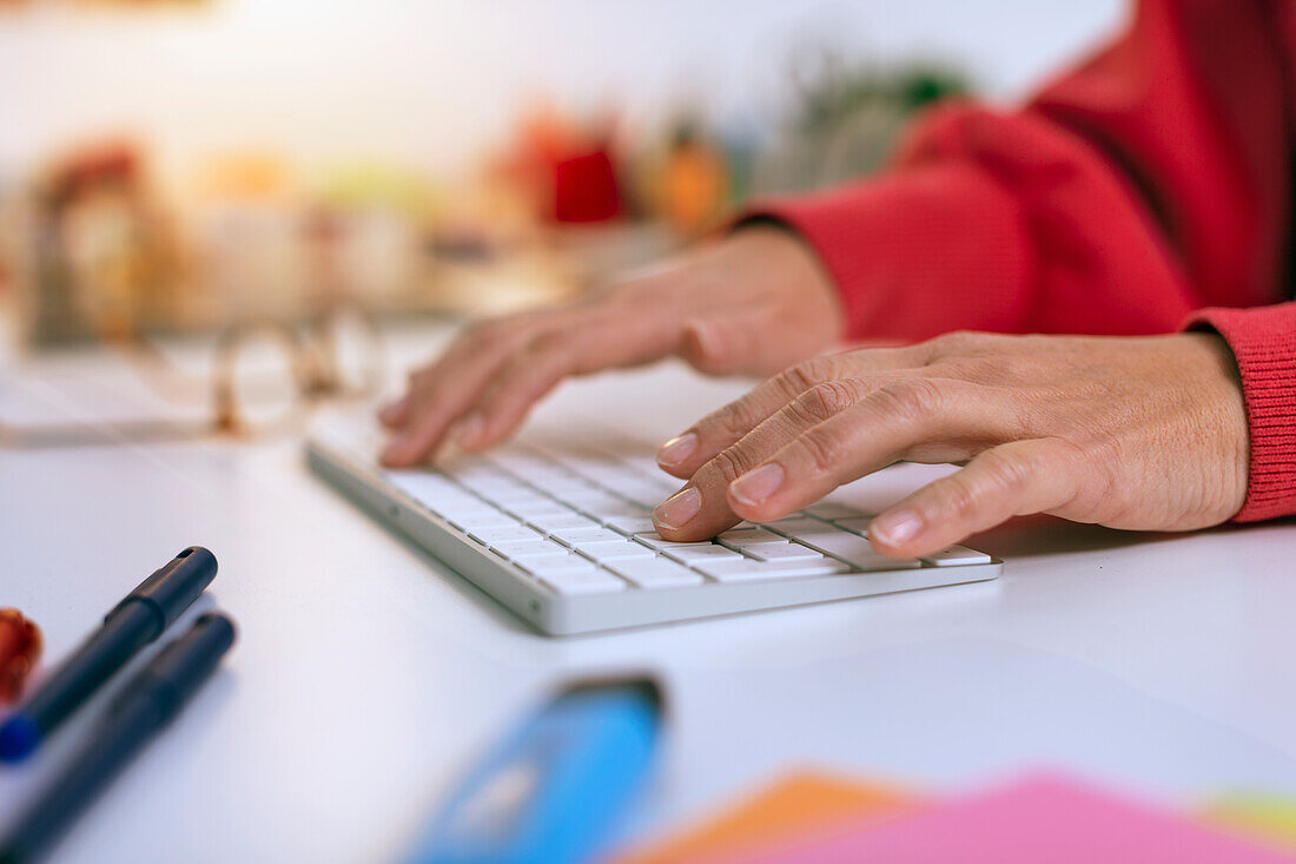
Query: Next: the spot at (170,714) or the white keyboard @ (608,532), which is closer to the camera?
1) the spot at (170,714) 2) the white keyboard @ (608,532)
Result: 1
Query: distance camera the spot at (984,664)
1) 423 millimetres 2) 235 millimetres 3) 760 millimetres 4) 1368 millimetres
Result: 1
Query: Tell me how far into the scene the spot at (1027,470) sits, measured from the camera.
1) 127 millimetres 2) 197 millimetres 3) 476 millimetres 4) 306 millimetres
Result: 3
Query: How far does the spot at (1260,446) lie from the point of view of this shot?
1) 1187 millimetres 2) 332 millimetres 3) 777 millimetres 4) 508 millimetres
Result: 4
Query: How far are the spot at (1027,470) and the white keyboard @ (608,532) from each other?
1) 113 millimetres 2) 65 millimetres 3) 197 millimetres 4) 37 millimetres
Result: 1
